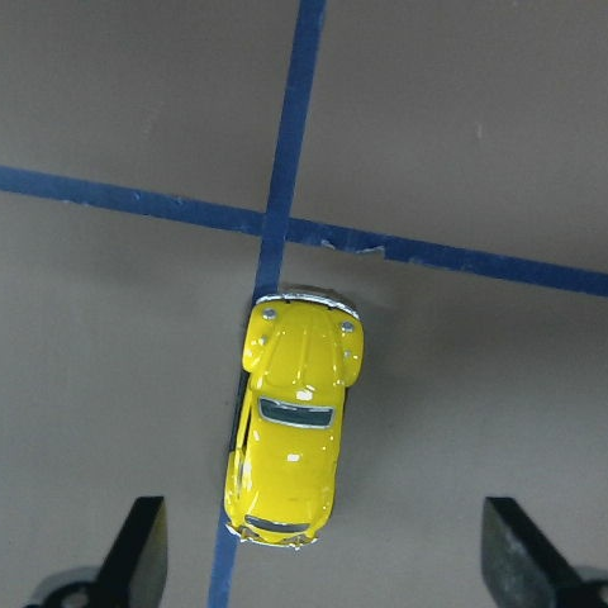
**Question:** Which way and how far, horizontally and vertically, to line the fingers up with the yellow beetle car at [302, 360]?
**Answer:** Left by 3 millimeters / up by 30 millimeters

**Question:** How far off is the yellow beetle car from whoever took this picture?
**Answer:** 221 millimeters

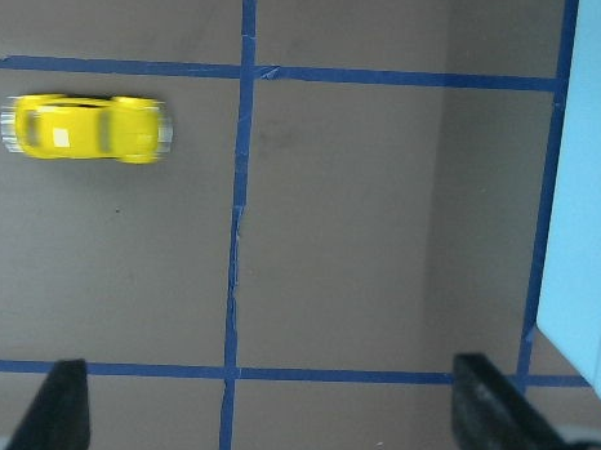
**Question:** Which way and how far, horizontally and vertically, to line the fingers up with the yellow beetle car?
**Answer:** Left by 136 millimeters / up by 52 millimeters

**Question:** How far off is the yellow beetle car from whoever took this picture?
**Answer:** 423 millimeters

